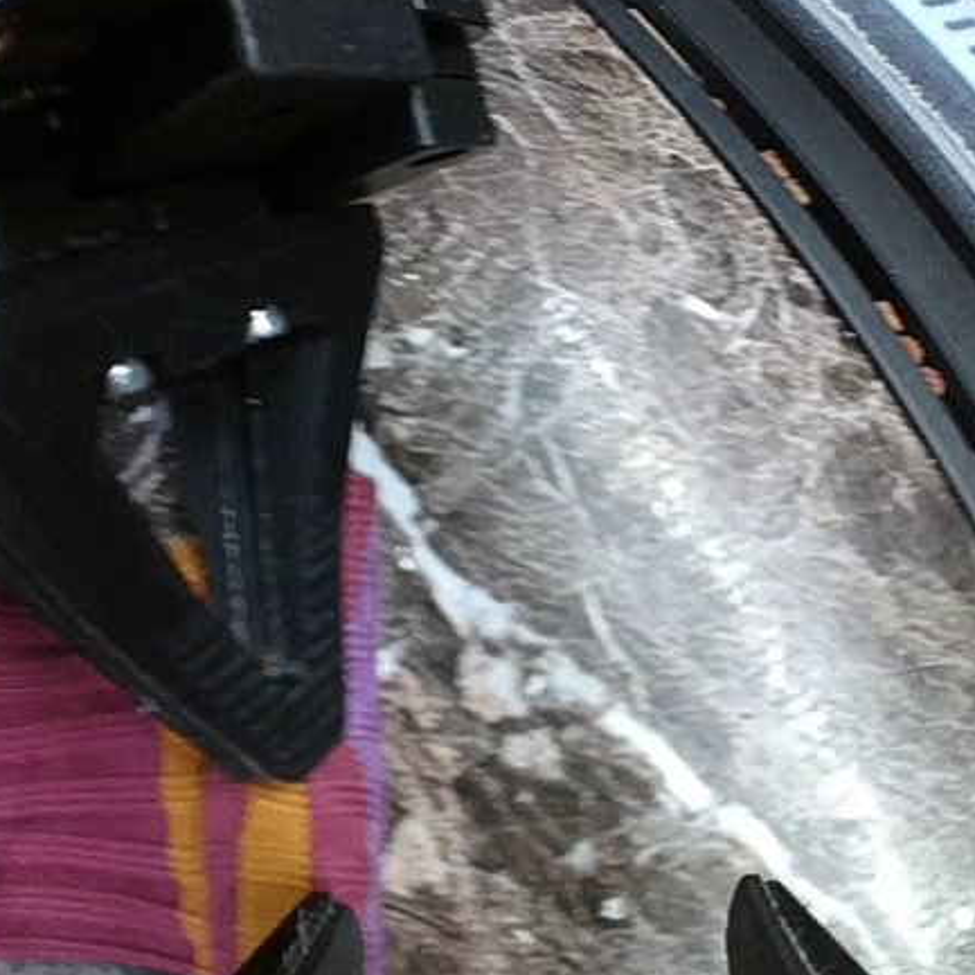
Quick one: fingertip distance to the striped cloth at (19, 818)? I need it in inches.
approximately 3.9 in

